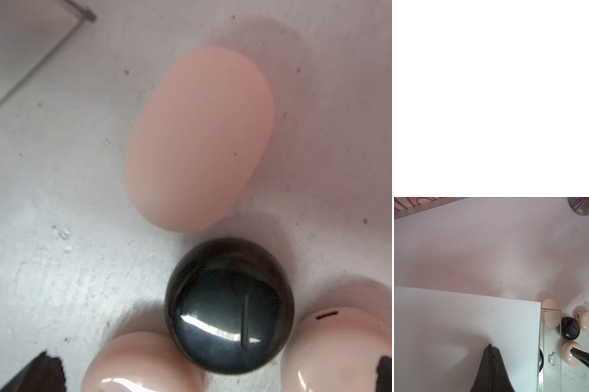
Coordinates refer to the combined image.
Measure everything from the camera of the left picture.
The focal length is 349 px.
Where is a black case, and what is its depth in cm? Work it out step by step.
Pixel: (230, 306)
Edge pixels: (169, 329), (289, 284)
Size in pixels = sqrt((289 - 169)^2 + (329 - 284)^2) = 128 px
Physical size: about 4.8 cm
Depth = focal length * physical size / size in pixels = 349 * 4.8 / 128 = 13.1 cm
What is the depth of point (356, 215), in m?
0.138
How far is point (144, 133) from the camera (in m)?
0.112
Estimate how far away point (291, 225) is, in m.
0.140
